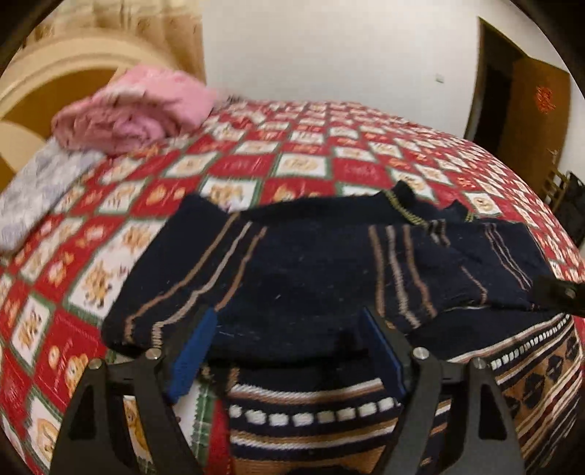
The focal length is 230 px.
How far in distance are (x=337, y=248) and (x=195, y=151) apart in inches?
14.24

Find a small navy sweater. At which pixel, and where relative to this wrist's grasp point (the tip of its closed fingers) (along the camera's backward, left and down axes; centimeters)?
[311, 270], offset (-3.7, -1.9, -1.9)

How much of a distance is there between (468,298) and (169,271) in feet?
0.87

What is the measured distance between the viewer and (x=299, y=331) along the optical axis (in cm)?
13.2

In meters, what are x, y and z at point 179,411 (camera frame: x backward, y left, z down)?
(-0.103, 0.069, 0.104)

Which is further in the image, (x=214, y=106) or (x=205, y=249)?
(x=214, y=106)

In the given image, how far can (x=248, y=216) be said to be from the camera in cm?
23.9

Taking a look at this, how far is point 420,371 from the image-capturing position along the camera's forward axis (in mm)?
61

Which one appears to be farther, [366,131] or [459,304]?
[366,131]

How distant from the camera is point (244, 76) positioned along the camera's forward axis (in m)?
1.40

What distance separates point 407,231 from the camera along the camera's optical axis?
0.663 feet

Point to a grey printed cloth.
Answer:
[40, 186]

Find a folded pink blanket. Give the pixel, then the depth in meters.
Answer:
(135, 110), 0.398 meters

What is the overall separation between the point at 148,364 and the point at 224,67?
6.436 feet

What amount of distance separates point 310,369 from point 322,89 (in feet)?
6.51

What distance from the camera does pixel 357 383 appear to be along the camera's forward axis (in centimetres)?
11.4

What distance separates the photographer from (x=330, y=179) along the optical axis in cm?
30.6

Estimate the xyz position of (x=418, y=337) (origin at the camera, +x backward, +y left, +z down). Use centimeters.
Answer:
(-13.3, -9.6, 6.4)

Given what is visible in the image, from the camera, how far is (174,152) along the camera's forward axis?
391mm

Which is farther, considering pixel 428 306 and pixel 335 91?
pixel 335 91
